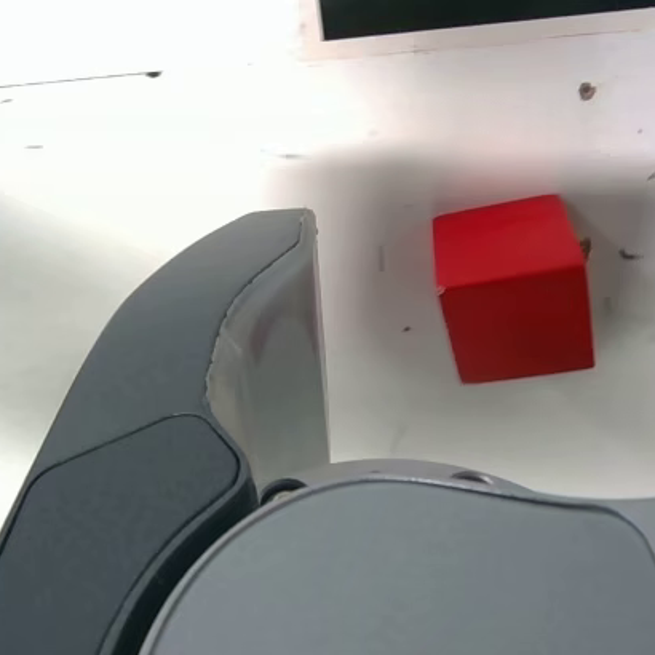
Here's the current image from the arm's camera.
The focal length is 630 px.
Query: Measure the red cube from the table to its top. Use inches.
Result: 1.6 inches
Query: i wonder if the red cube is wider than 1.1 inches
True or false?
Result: true
